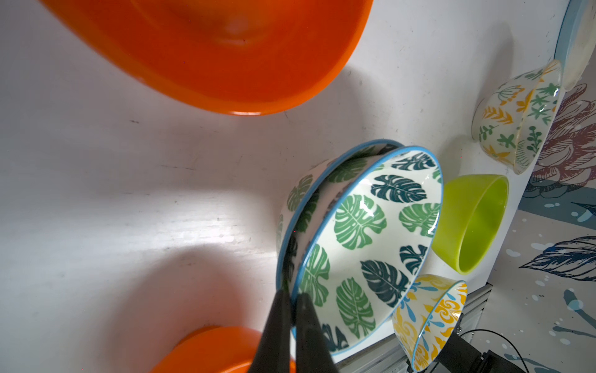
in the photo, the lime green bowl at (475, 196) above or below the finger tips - Above.
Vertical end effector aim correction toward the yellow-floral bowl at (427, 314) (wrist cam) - Down.
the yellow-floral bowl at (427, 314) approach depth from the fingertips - 8.3 cm.
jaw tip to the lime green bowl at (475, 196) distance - 21.4 cm.
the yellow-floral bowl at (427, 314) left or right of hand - Right.
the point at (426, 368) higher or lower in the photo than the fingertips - Lower.
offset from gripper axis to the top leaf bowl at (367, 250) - 5.8 cm right, then 3.4 cm down.
